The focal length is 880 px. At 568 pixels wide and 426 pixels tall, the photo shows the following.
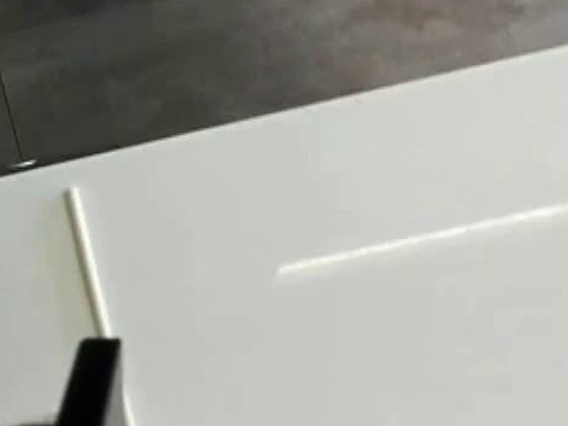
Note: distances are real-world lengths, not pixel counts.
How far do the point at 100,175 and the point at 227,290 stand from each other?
0.080 metres

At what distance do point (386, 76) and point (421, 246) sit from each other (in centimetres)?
94.4

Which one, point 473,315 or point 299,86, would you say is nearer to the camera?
point 473,315

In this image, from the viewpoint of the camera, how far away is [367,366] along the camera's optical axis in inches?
16.72

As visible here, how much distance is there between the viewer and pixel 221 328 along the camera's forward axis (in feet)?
1.367

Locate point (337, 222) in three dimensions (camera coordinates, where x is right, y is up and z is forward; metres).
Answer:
(0.024, -0.005, 0.421)

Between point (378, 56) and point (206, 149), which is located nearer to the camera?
point (206, 149)

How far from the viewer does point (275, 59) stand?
1324mm

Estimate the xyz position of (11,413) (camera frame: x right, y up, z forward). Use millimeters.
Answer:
(-130, -95, 404)

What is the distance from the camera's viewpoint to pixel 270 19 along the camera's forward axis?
1323 millimetres

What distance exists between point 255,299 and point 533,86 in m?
0.163

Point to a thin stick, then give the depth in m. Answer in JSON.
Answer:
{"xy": [91, 263], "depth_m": 0.408}

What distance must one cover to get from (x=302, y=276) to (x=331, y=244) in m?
0.020

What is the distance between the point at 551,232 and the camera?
434mm

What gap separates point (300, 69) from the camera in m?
1.329

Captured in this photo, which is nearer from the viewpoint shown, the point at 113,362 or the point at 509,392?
the point at 113,362

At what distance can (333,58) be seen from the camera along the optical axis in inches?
52.49

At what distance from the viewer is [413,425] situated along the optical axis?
427 mm
